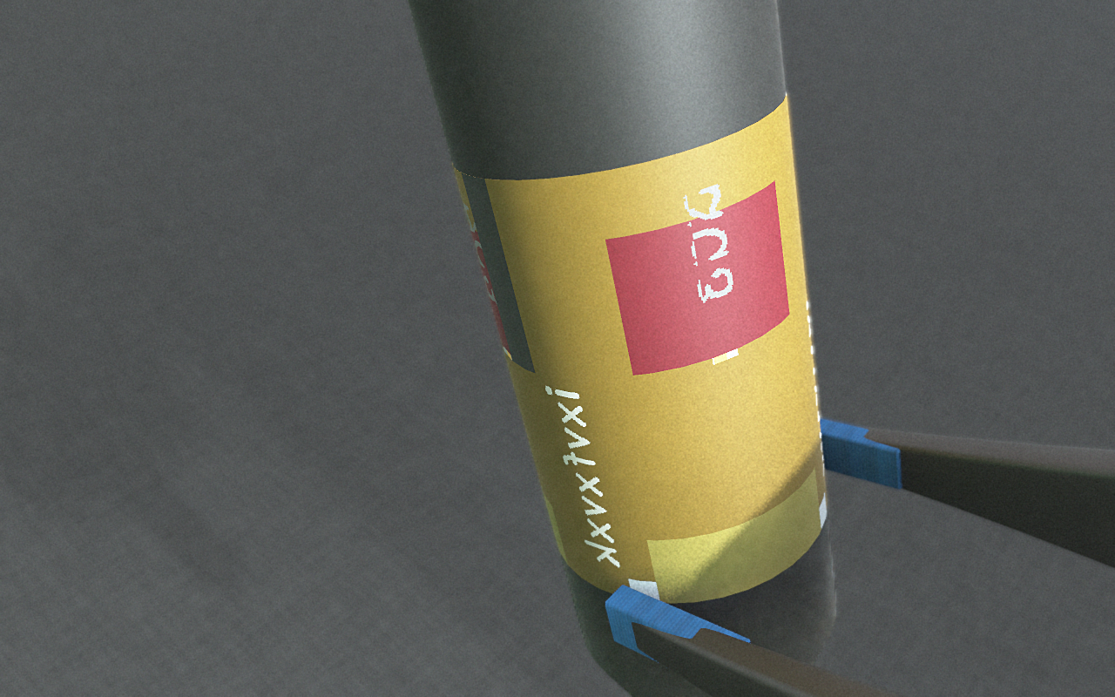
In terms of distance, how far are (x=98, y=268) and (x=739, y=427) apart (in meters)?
0.963

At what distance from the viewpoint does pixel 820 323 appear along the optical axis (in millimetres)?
995

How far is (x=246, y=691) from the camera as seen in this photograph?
1.946 ft

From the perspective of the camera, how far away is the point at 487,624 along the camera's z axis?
2.126 feet

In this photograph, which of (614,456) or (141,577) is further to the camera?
(141,577)

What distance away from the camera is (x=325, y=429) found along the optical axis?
802 millimetres

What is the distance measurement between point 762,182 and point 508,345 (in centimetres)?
6.9

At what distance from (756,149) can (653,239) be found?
28 mm

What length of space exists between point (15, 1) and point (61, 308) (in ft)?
3.696

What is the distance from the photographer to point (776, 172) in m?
0.186

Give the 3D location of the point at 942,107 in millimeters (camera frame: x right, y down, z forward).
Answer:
(677, -423, 1579)

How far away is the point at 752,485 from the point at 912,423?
0.723m

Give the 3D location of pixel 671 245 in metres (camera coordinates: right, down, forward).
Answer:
(0.022, -0.020, 0.178)

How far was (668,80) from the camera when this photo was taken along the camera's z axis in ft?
0.538

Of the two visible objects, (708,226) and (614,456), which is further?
(614,456)

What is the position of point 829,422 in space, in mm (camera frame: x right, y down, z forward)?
(79, 21, 262)

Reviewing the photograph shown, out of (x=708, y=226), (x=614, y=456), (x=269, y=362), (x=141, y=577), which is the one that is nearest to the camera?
(x=708, y=226)

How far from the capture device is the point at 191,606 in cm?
64.3

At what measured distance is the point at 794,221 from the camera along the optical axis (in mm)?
198

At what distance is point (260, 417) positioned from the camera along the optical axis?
0.809 metres

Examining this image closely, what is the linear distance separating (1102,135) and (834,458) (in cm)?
156.7

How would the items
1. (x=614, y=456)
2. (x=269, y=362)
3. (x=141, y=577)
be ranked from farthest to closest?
(x=269, y=362)
(x=141, y=577)
(x=614, y=456)
